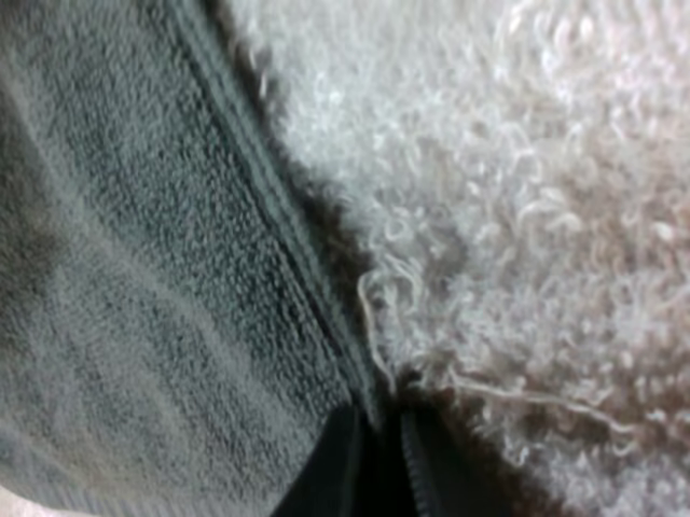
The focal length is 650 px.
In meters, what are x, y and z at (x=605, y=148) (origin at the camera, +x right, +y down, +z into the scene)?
(0.034, -0.016, 0.088)

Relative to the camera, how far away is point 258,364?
138mm

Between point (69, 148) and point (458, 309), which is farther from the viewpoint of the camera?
point (69, 148)

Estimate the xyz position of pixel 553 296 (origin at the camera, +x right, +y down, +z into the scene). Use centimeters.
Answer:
(3.0, 0.4, 9.8)

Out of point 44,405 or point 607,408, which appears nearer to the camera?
point 607,408

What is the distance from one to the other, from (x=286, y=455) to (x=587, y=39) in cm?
10.1

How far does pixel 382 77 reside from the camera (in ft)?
0.34

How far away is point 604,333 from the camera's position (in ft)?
0.31

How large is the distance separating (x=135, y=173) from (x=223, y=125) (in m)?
0.03

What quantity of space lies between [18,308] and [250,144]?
4.40 inches

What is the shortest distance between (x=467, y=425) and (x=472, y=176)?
0.04 m

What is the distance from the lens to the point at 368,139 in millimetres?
106

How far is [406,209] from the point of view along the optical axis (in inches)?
4.15

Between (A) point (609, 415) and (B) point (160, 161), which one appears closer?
(A) point (609, 415)

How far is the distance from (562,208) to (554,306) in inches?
0.60

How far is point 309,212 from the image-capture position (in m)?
0.12

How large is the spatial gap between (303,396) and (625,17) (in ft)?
0.29

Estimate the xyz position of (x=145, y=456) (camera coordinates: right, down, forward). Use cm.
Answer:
(-5.7, 5.1, 18.0)

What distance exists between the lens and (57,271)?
6.98 inches

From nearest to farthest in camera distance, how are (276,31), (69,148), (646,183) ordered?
1. (646,183)
2. (276,31)
3. (69,148)

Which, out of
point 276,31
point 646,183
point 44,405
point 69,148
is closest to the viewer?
point 646,183

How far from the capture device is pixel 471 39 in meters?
0.09

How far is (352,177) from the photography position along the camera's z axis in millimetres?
109
